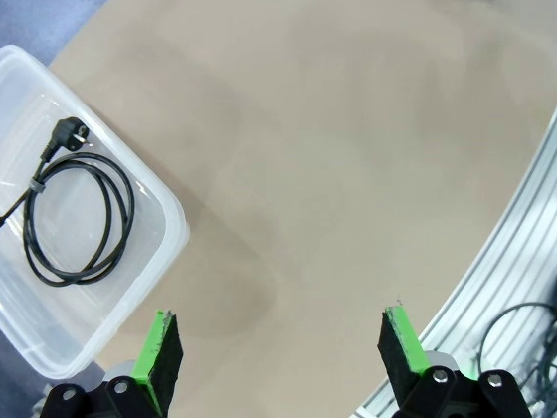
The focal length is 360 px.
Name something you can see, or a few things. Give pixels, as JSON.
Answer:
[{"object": "clear bin", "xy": [174, 229]}]

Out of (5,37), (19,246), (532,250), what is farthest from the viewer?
(5,37)

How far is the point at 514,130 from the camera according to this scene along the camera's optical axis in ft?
1.26

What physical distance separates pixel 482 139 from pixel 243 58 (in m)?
0.30

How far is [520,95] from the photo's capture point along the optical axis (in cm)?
39.1

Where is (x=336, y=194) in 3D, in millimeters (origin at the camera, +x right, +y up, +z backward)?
(62, 16, -382)

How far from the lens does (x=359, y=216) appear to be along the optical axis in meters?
0.38

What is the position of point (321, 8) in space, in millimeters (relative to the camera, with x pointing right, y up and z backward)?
(55, 256, -410)

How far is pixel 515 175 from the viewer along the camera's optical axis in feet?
1.24

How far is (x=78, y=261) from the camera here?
1.213 feet

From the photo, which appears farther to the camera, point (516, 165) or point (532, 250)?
point (532, 250)

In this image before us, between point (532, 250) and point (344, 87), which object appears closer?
point (344, 87)

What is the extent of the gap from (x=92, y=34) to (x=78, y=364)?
1.382ft

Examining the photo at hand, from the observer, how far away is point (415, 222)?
376 millimetres

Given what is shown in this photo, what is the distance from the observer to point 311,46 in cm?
40.4

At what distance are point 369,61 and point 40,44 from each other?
181.1 cm

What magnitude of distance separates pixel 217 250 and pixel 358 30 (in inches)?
12.37

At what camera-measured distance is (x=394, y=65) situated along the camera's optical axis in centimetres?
39.8
